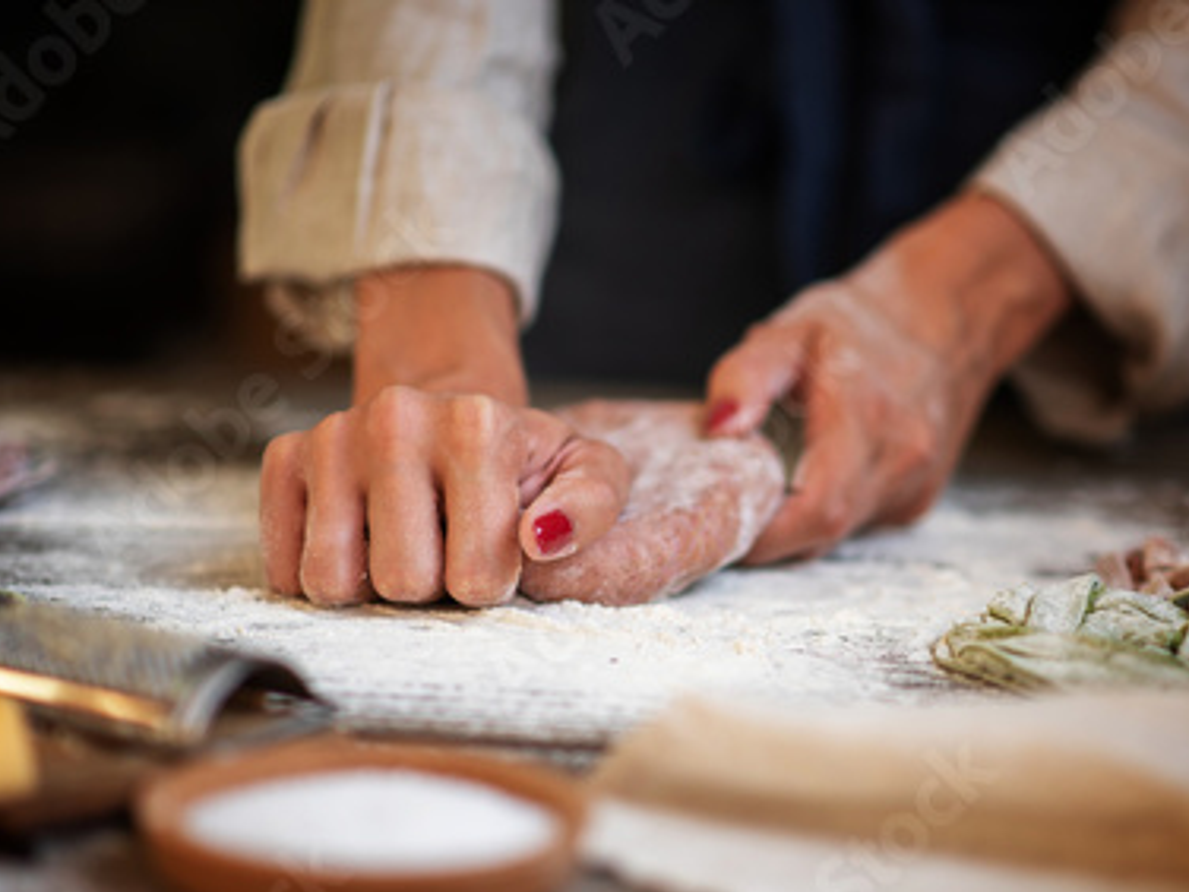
(1) Please report the distance between the lens and the wooden bowl. Use cm. Return JSON.
Solution: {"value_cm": 60.5}
(2) The beige linen napkin — depth (cm)? Return JSON.
Solution: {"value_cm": 67.3}
(3) What's the 3D distance the beige linen napkin near (947, 817) to the wooden bowl near (352, 884) (cm)? Return JSON.
Solution: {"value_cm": 18.6}
(4) what is distance of the spot at pixel (640, 767) to the camera
Use cm. Return JSON.
Solution: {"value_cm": 70.3}
(5) The spot at pixel (535, 814) and the spot at pixel (254, 817): distance (cm)? Return JSON.
Solution: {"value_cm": 8.2}
(6) If you measured straight from the spot at pixel (67, 687) to the spot at pixel (640, 767) with a ruler, what would you get (cm)? Return JSON.
Solution: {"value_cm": 19.6}
